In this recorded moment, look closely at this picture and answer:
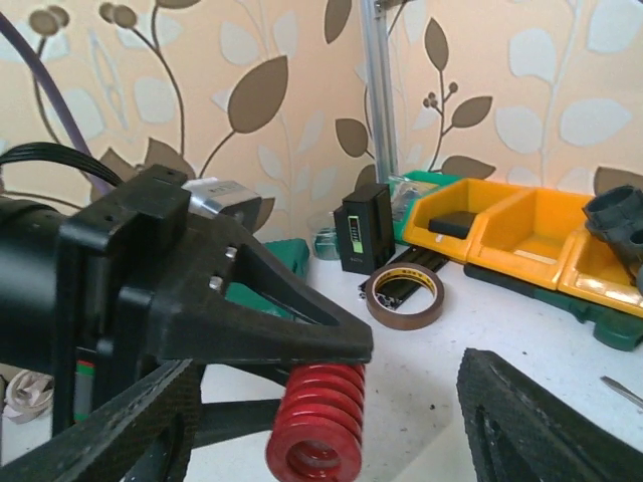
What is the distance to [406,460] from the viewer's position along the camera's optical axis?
1.038 feet

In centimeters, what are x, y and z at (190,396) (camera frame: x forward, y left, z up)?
(9.0, 3.0, -3.6)

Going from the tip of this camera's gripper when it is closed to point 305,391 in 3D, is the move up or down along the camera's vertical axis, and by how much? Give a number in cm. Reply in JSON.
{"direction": "down", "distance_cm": 2.1}

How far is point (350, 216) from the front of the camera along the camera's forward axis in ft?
1.857

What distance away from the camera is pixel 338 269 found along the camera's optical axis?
62.7cm

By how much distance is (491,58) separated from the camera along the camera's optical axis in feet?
1.910

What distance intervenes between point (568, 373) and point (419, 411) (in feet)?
0.499

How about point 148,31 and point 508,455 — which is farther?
point 148,31

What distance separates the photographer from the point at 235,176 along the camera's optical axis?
0.641 meters

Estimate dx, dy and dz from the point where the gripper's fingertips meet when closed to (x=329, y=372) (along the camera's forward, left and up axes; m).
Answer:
(0.053, -0.003, -0.018)

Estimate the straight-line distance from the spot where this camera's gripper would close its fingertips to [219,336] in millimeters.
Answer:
45

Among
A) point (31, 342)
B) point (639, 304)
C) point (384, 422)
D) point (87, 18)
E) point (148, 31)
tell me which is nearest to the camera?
point (31, 342)

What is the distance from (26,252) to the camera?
0.128m

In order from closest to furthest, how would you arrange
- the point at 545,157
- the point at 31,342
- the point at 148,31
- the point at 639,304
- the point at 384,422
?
1. the point at 31,342
2. the point at 384,422
3. the point at 639,304
4. the point at 148,31
5. the point at 545,157

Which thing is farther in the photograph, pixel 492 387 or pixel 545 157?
pixel 545 157

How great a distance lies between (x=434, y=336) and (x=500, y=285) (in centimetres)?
13.4

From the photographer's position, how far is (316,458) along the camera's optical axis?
0.449 ft

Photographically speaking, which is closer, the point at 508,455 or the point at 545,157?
the point at 508,455

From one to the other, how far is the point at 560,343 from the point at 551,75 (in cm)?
36.3

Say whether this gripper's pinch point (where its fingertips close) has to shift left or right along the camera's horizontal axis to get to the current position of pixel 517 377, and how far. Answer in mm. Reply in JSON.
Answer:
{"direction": "right", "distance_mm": 38}

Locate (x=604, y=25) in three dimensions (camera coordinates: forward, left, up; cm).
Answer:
(46.8, -34.6, 25.8)

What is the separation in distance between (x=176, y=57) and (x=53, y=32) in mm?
142

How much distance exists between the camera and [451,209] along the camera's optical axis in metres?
0.663

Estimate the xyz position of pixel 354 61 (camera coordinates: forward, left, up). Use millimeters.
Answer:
(706, -65, 322)

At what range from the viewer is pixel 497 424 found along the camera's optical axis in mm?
75

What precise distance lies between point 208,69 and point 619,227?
0.555 m

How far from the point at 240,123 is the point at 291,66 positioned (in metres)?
0.129
